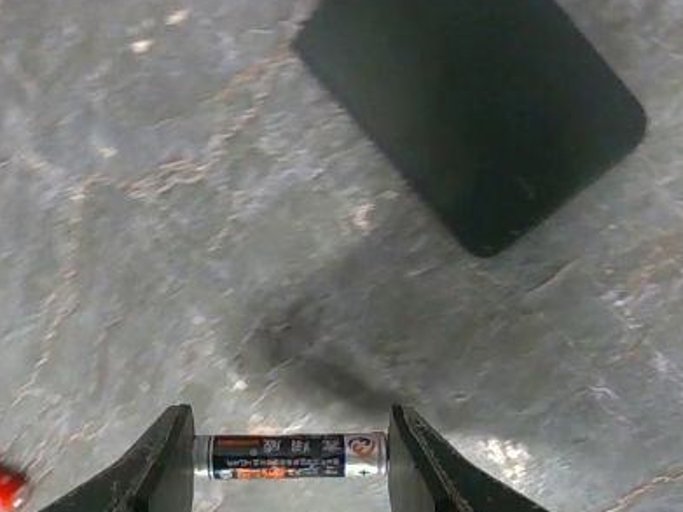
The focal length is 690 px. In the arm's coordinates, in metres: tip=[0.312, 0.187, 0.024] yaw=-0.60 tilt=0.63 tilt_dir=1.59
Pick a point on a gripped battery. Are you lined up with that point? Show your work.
Gripped battery: pixel (292, 456)
Where the gripper would land if it went straight down: (293, 426)
Error right in the picture ≈ 0.001 m
Error up in the picture ≈ -0.007 m
Picture right, in the arm's axes = (cos(yaw), sin(yaw)) = (cos(-0.60), sin(-0.60)) = (0.825, -0.565)
Picture up, in the arm's axes = (-sin(yaw), cos(yaw)) = (0.565, 0.825)
Move = error right × picture right + error up × picture up = 0.001 × (0.825, -0.565) + (-0.007) × (0.565, 0.825) = (-0.003, -0.006) m
New position = tip + move = (0.312, 0.187) + (-0.003, -0.006) = (0.309, 0.181) m
Length of the move = √((-0.003)² + (-0.006)²) = 0.007 m
Lined up (within 0.02 m)? 0.007 < 0.02, so yes
